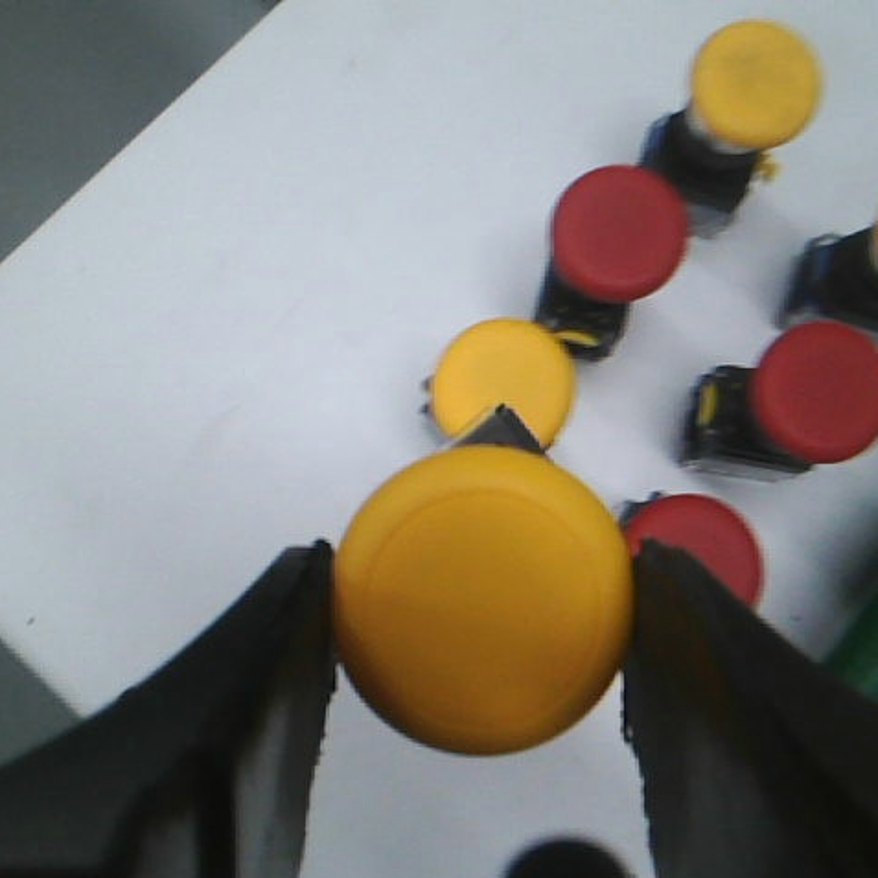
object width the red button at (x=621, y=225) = 3.6 centimetres
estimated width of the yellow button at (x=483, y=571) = 3.9 centimetres
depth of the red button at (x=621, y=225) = 24.6 centimetres
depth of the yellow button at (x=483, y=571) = 11.5 centimetres
